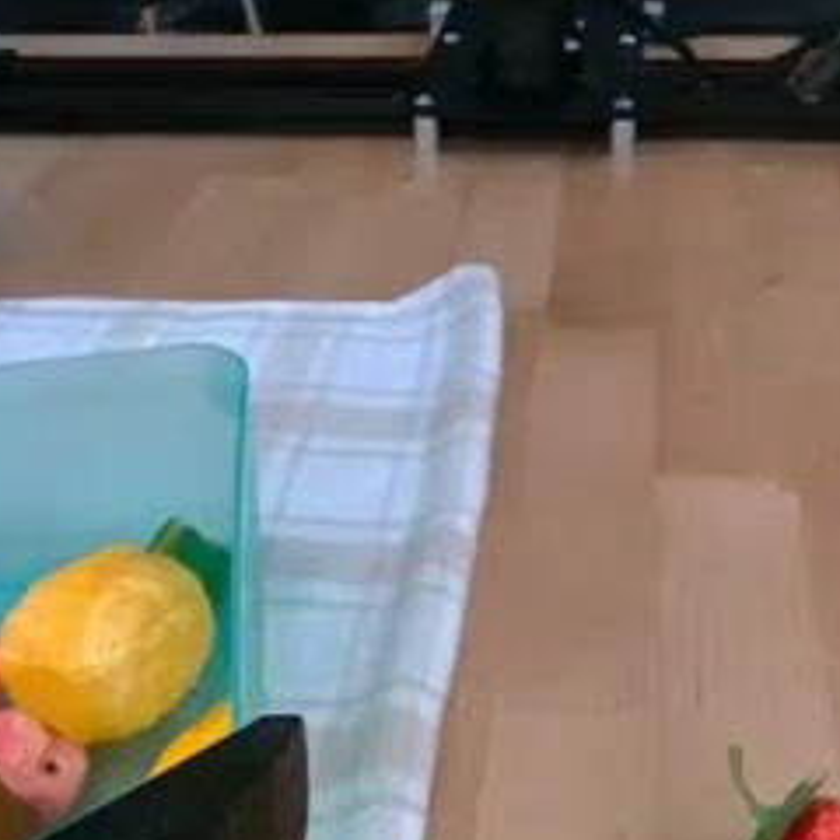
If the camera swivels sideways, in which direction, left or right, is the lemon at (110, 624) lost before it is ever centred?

Right

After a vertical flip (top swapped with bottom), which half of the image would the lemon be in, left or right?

Left

